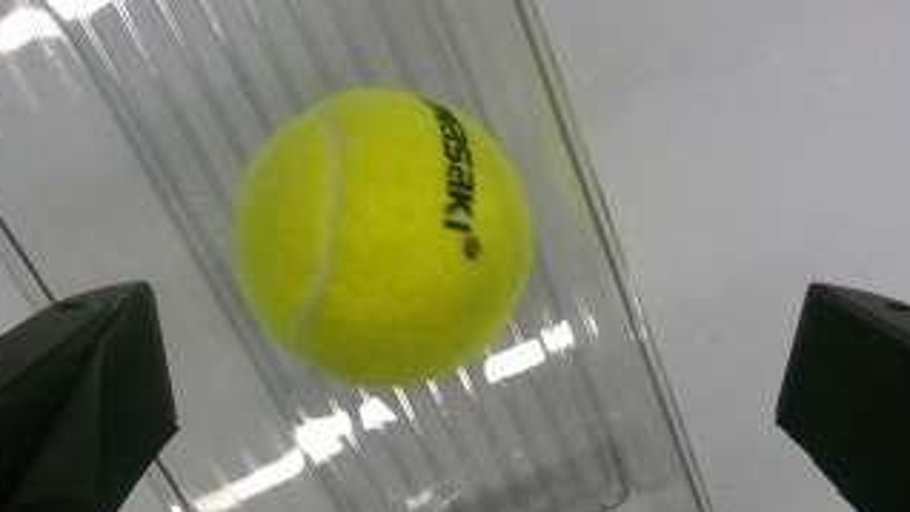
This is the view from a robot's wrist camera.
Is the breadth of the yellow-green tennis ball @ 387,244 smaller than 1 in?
no
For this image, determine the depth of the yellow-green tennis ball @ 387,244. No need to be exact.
about 4 in
